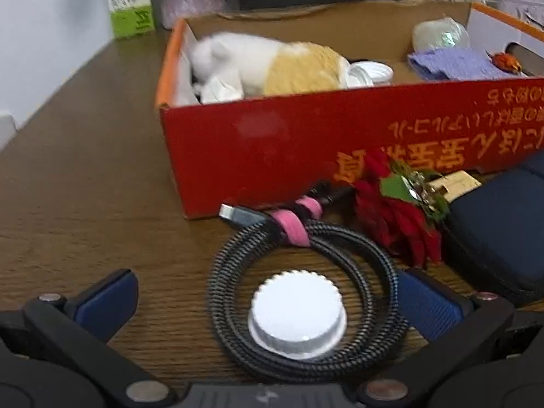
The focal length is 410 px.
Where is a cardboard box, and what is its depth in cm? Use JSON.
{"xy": [251, 152], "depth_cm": 21.0}
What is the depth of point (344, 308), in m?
0.17
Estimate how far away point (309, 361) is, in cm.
14.8
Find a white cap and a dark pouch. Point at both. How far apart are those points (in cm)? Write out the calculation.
White cap: at (297, 317), depth ~ 15.7 cm
Dark pouch: at (519, 233), depth ~ 16.4 cm
Offset in the image plane ~ 11.0 cm
Depth offset = 16.4 - 15.7 = 0.7 cm
Straight-line distance = sqrt(offset in the image plane**2 + depth offset**2) = sqrt(11.0**2 + 0.7**2) = 11.0 cm
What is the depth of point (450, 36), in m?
0.36
